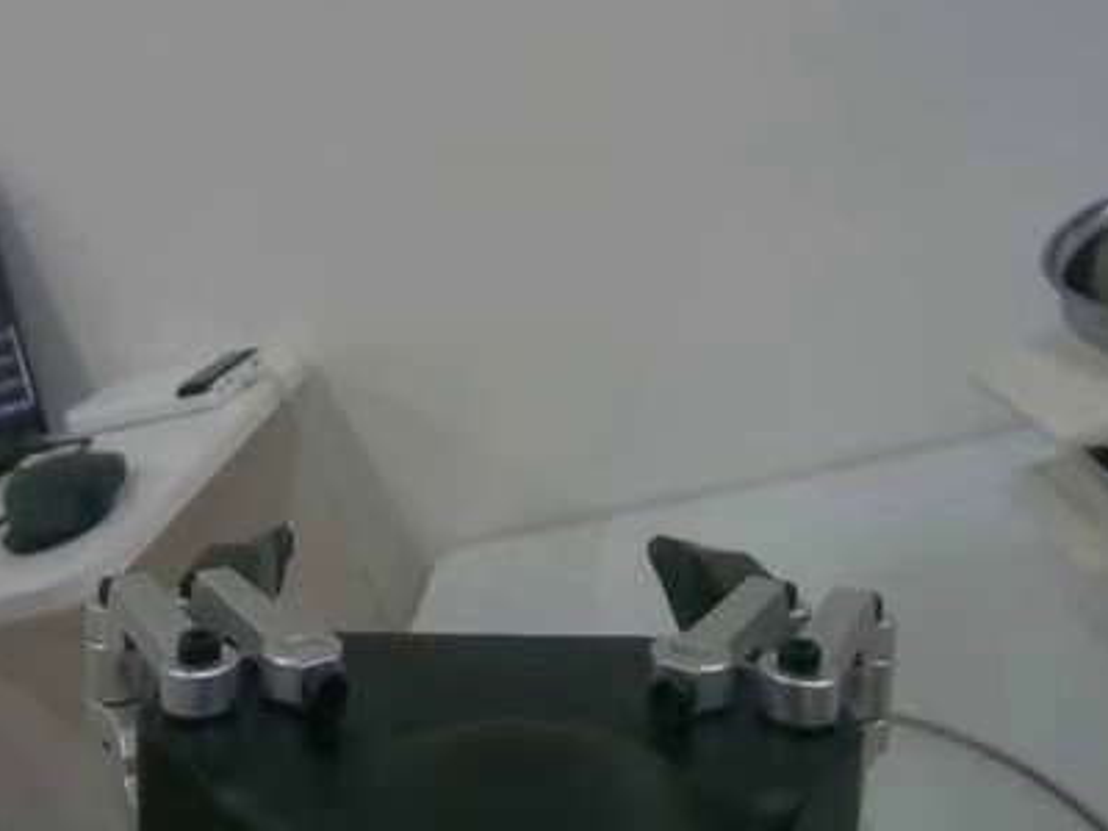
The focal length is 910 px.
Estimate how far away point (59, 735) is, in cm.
97.9
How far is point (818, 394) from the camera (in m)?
0.715
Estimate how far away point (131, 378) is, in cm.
84.3
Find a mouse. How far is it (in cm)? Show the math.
Position in the image: (62, 488)
Endpoints: (7, 516), (125, 477)
Apparent size = √((125 − 7)² + (516 − 477)²) = 124 px
Actual size ≈ 7.3 cm
Distance = focal length × actual size / apparent size = 910 × 7.3 / 124 = 53.6 cm
